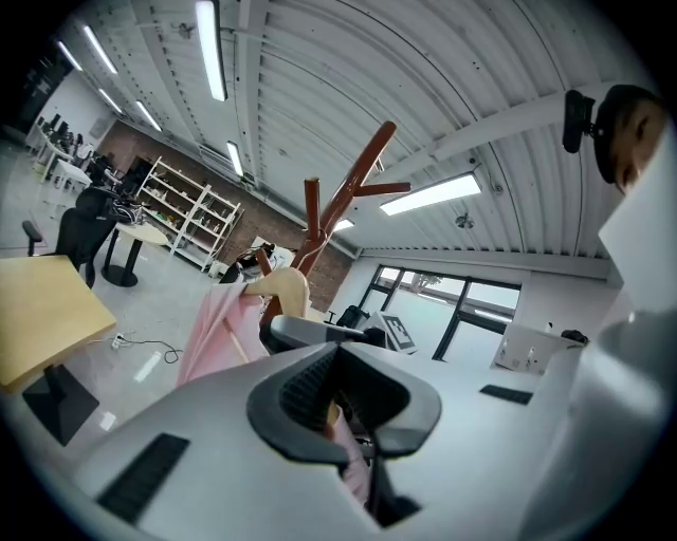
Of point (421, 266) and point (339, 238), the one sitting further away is point (339, 238).
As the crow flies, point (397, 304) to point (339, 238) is 2.52 m.
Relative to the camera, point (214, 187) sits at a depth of 3.55 m.
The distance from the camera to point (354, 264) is 5.13 m.
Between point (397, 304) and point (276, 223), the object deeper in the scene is point (276, 223).
